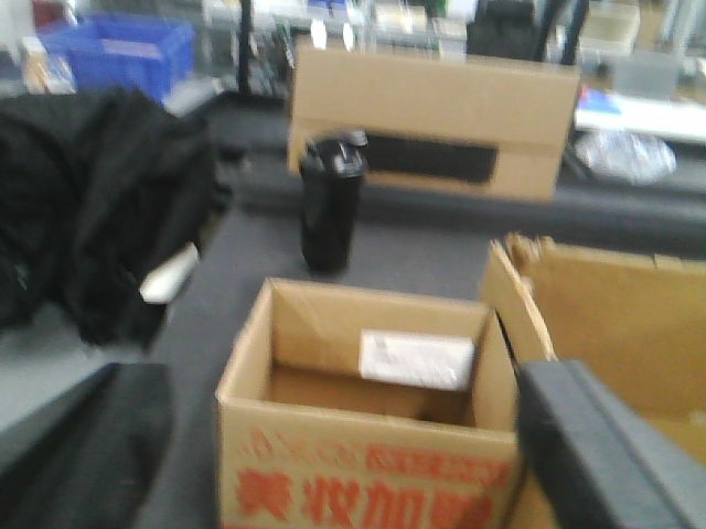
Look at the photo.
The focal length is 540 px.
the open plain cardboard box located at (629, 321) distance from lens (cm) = 51
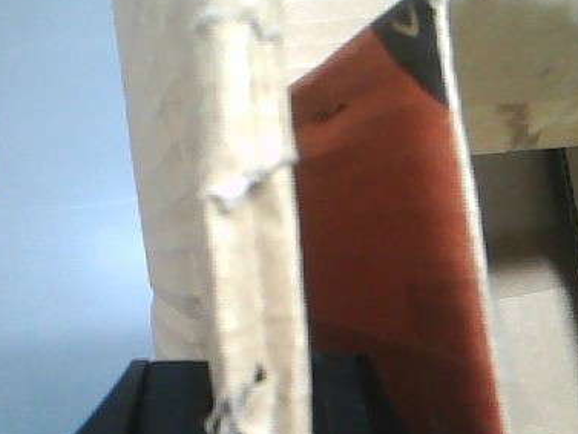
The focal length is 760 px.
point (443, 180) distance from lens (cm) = 13
